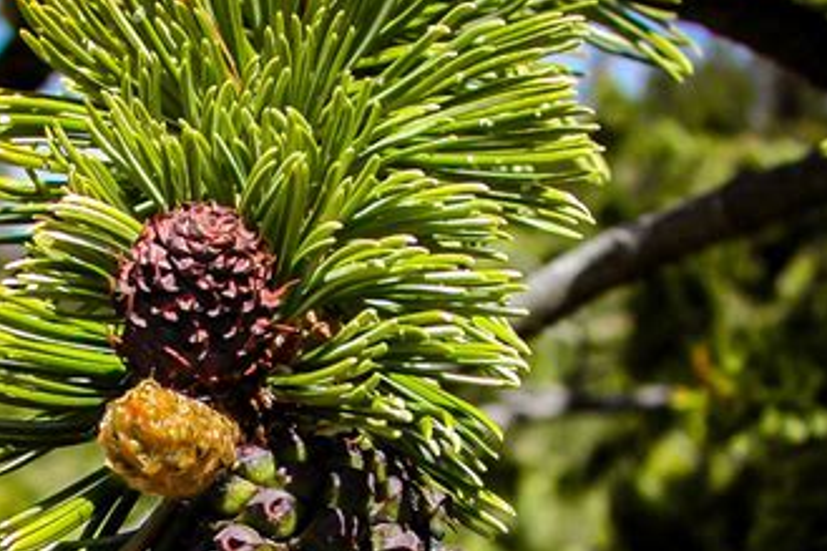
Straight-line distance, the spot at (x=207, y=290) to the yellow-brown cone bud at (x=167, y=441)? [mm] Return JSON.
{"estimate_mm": 19}
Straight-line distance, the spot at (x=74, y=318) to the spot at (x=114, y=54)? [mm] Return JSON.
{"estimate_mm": 33}
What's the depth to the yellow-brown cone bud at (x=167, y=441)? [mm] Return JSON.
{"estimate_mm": 245}
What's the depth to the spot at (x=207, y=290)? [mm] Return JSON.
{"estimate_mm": 250}
